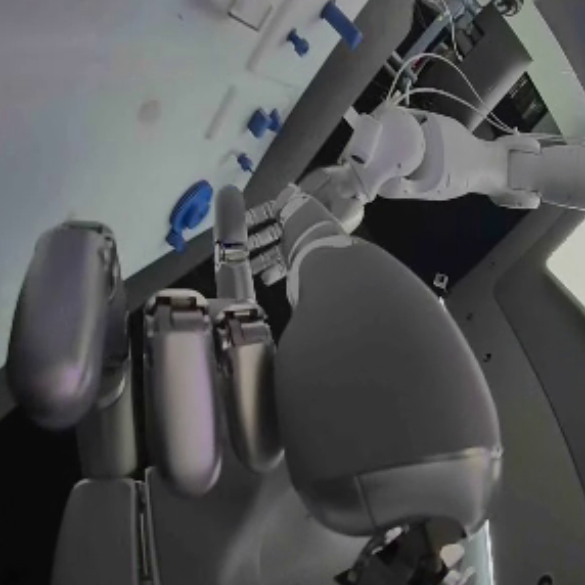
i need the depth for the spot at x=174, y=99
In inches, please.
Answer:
approximately 6.3 in
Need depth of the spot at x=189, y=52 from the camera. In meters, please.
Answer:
approximately 0.141 m
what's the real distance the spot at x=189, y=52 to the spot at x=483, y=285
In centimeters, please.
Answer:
approximately 386.5 cm
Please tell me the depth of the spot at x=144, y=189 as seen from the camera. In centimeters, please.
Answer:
approximately 19.8 cm
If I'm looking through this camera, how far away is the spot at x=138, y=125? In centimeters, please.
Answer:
approximately 14.1 cm
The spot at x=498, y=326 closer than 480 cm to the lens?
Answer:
yes
